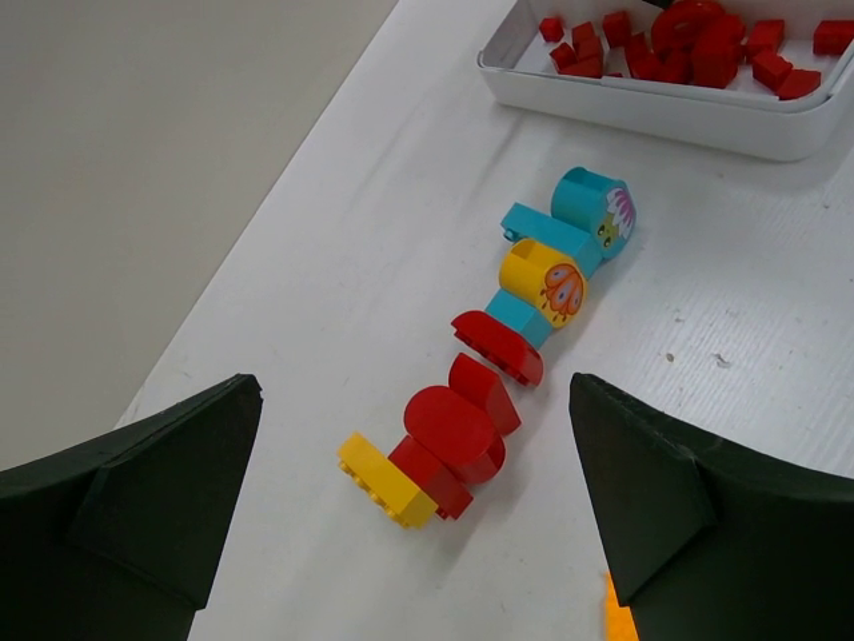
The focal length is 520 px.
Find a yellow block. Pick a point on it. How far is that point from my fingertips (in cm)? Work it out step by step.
Where the fingertips would meet: at (410, 385), depth ~ 14.9 cm
Yellow block: at (392, 490), depth ~ 30.0 cm
Ahead = object depth - fingertip depth = 30.0 - 14.9 = 15.1 cm
Right of the fingertips ~ -1.6 cm
Down from the fingertips ~ 7.7 cm
Straight-line distance = sqrt(ahead**2 + right**2 + down**2) = sqrt(15.1**2 + (-1.6)**2 + 7.7**2) = 17.0 cm
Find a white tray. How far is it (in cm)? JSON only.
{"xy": [742, 119], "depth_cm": 31.1}
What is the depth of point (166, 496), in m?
0.100
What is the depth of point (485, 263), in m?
0.414
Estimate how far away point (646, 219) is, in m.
0.356
